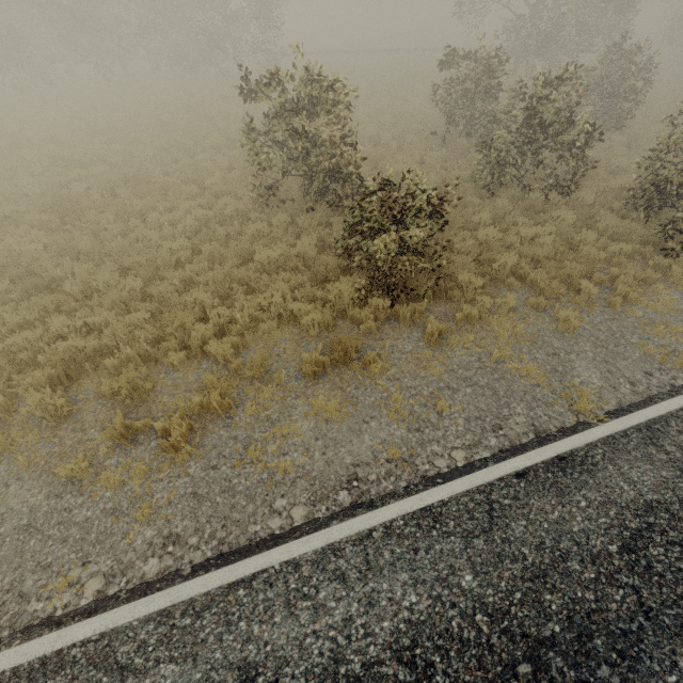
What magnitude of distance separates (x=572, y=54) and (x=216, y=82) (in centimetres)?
2374

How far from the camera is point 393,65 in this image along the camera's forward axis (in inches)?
1264

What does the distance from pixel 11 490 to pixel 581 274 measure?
11.1 metres

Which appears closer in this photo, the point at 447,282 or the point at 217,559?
the point at 217,559

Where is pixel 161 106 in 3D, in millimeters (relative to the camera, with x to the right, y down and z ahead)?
(-10416, -13631, 19781)

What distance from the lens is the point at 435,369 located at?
19.4 feet

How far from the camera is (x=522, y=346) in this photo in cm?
643

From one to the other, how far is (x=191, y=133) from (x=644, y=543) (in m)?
19.1

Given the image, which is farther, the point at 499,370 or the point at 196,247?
the point at 196,247

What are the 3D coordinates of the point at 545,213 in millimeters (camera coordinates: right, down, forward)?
(5933, -3702, 9914)

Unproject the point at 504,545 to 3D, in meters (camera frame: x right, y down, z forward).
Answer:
(1.86, 2.33, 3.90)

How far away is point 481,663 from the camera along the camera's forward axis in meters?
3.19

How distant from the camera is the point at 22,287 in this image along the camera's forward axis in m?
7.19

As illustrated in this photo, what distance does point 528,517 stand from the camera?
162 inches

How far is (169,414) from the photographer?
5387 millimetres

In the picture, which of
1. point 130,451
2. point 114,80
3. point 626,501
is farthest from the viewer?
point 114,80

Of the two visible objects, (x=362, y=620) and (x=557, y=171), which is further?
(x=557, y=171)

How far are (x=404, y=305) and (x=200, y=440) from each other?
434 cm

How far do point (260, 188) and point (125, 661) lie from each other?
9.60 meters

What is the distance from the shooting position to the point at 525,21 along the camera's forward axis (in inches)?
933

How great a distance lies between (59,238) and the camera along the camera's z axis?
8.55m

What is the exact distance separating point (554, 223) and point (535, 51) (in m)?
19.8

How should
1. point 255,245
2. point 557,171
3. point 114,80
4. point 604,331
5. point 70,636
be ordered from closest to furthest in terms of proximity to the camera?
point 70,636
point 604,331
point 255,245
point 557,171
point 114,80
